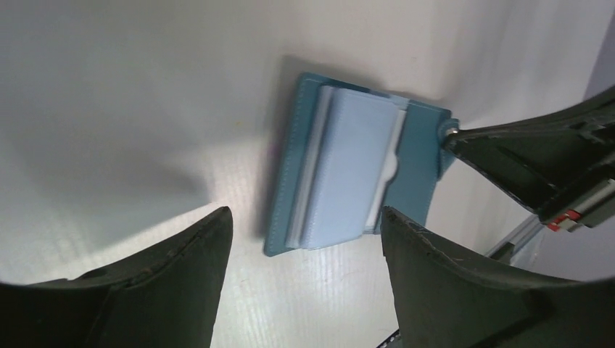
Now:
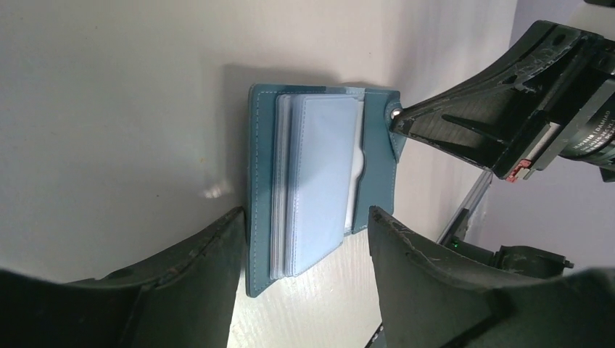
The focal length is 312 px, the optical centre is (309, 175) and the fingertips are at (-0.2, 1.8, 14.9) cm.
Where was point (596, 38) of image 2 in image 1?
out of view
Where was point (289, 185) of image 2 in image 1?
[318, 165]
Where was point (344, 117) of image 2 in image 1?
[381, 118]
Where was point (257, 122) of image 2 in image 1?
[299, 103]
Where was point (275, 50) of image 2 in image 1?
[332, 50]
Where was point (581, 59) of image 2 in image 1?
out of view
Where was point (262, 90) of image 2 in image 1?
[309, 78]
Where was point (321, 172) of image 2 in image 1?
[348, 162]
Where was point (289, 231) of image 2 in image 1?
[311, 209]
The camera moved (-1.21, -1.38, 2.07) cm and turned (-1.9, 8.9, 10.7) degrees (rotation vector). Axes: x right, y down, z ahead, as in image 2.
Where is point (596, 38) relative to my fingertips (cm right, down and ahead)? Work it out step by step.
In image 1: out of view, so can't triangulate
Depth: about 18.2 cm
Right of the camera: about 16.9 cm
Down from the camera: about -8.0 cm
From the fingertips = (right, down, depth) - fingertips = (16.9, -8.0, 18.2) - (-0.2, 1.8, 14.9) = (17.1, -9.8, 3.3) cm
Is that point where the fingertips would close? no
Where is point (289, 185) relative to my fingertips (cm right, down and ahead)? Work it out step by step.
In image 1: (318, 165)
Lens distortion: small
Without the rotation = (318, 165) rotated by (1.9, -8.9, -10.7) degrees = (267, 158)
Disparity in y = 158 - 185 = -27 px
Pixels from centre = 158 - 175 = -17 px
Depth = (focal length * move down - pixels from centre * move ahead) / disparity = (312 * (-1.38) - (-17) * 2.07) / (-27) = (-430.56 - (-35.19)) / (-27) = -395.37 / (-27) = 14.6 cm
Right of the camera = (x - centre x) * depth / focal length = (289 - 309) * 14.6 / 312 = -0.9 cm
Down from the camera = (y - centre y) * depth / focal length = (185 - 175) * 14.6 / 312 = 0.5 cm
From the fingertips = (right, down, depth) - fingertips = (-0.9, 0.5, 14.6) - (-0.2, 1.8, 14.9) = (-0.7, -1.3, -0.3) cm
Is that point where the fingertips would close? maybe
